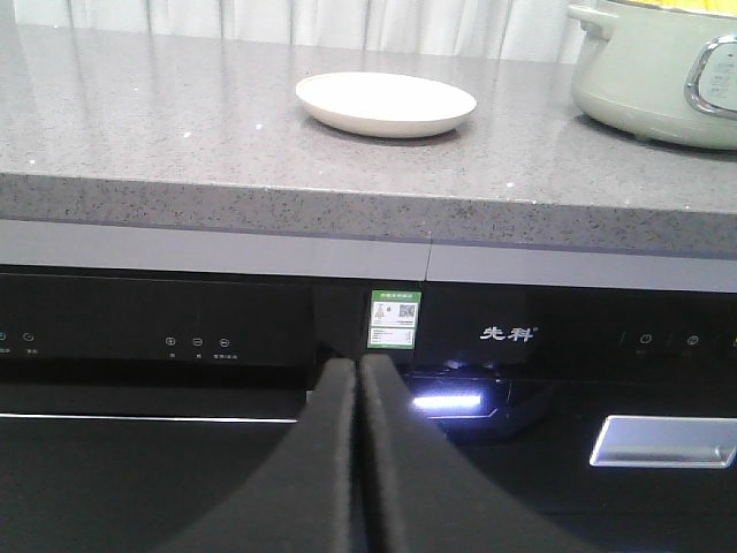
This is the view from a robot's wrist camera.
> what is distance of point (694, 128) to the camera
0.566 meters.
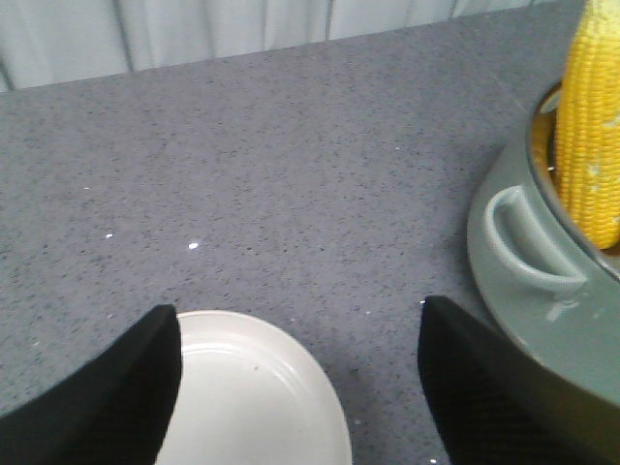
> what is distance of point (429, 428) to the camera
0.335 meters.
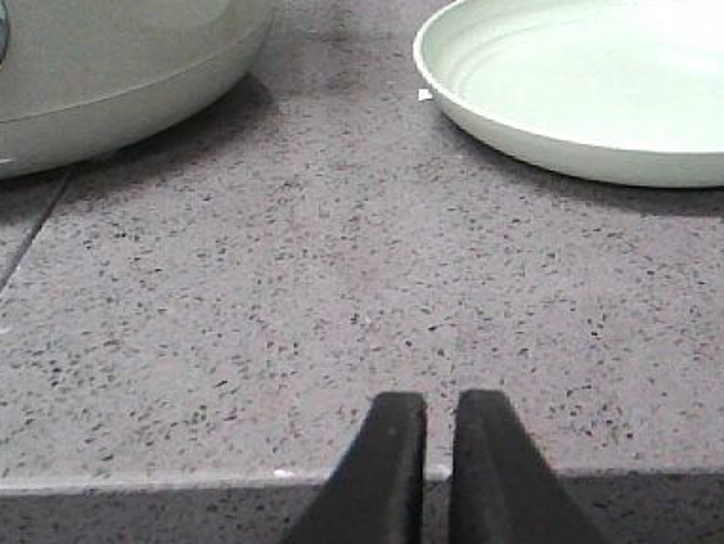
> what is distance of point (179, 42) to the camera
0.347 meters.
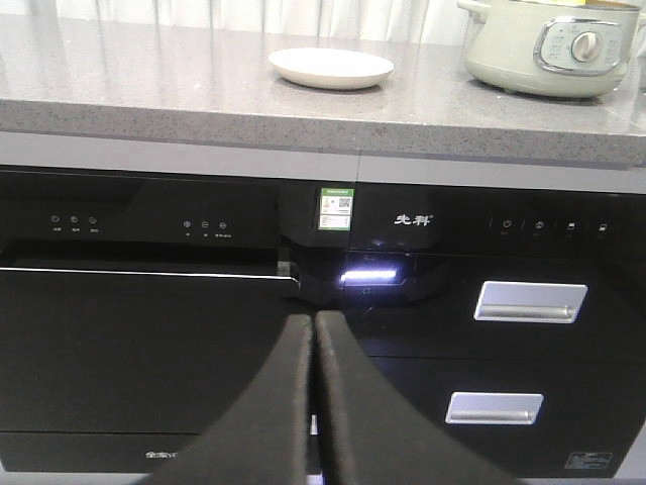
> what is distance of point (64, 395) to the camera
0.880 meters.
